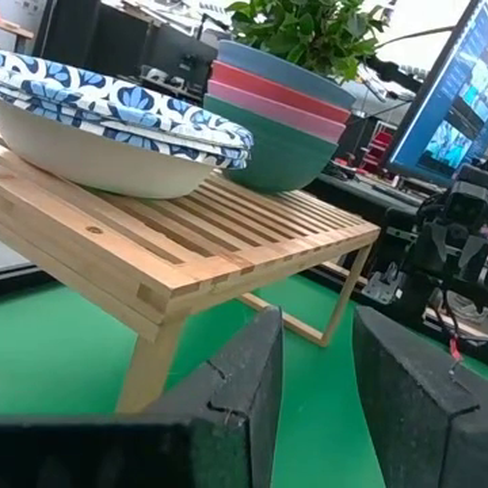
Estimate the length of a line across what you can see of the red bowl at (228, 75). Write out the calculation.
Real span: about 13.2 cm
Edges: (213, 69), (345, 119)
Apparent span = sqrt((345 - 213)^2 + (119 - 69)^2) = 141 px
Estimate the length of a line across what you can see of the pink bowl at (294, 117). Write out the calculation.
Real span: about 13.3 cm
Edges: (208, 89), (341, 134)
Apparent span = sqrt((341 - 208)^2 + (134 - 89)^2) = 140 px
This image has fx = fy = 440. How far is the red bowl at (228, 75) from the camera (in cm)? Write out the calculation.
Distance = focal length * real span / apparent span = 440 * 13.2 / 141 = 41.2 cm
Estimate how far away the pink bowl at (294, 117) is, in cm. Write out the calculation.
Distance = focal length * real span / apparent span = 440 * 13.3 / 140 = 41.8 cm
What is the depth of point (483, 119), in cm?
129.1
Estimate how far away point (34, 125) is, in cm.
22.1
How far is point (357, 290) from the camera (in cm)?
77.2
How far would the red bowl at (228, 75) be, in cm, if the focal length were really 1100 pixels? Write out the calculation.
Distance = focal length * real span / apparent span = 1100 * 13.2 / 141 = 103.0 cm
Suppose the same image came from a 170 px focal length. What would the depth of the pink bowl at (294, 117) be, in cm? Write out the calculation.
Distance = focal length * real span / apparent span = 170 * 13.3 / 140 = 16.1 cm
